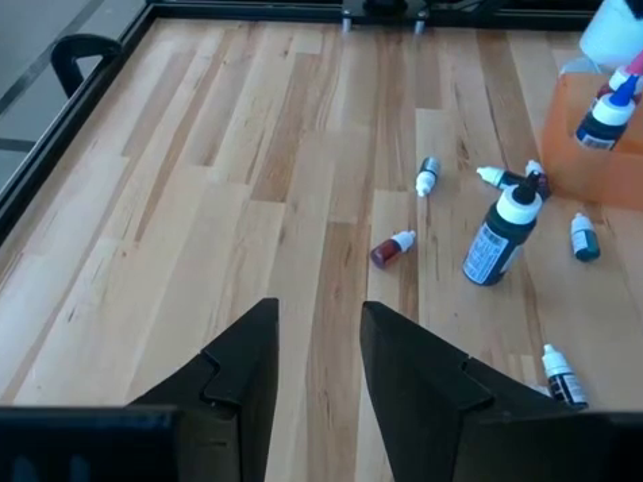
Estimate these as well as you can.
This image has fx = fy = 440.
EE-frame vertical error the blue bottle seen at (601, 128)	24 millimetres up.
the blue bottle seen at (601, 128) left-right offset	262 millimetres right.
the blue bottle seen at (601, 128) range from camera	377 millimetres.
